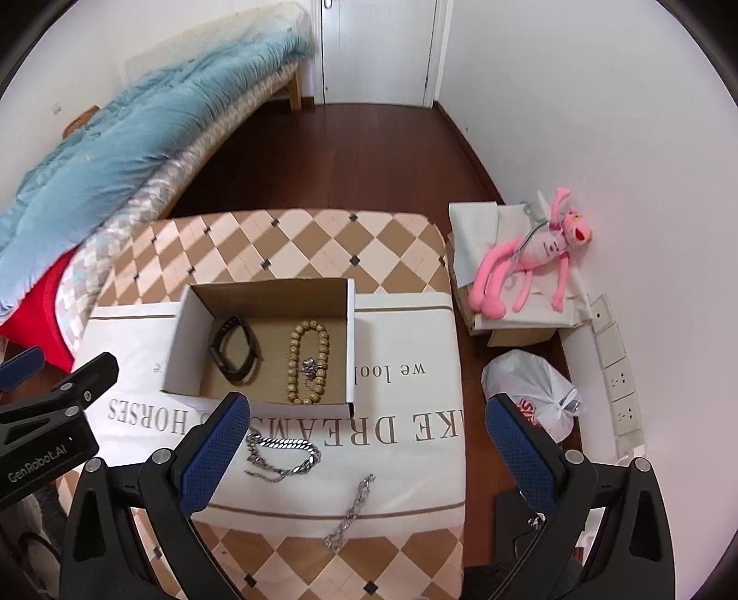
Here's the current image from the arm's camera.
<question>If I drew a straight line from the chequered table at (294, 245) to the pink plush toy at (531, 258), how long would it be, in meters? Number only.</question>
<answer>0.624</answer>
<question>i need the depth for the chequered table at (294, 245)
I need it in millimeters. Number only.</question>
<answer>386</answer>
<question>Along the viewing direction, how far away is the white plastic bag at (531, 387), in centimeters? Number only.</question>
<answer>59.2</answer>
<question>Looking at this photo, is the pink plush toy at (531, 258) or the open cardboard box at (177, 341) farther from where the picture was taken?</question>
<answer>pink plush toy</answer>
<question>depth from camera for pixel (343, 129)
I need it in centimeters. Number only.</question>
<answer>152.2</answer>
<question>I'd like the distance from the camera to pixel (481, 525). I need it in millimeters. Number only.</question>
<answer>555</answer>
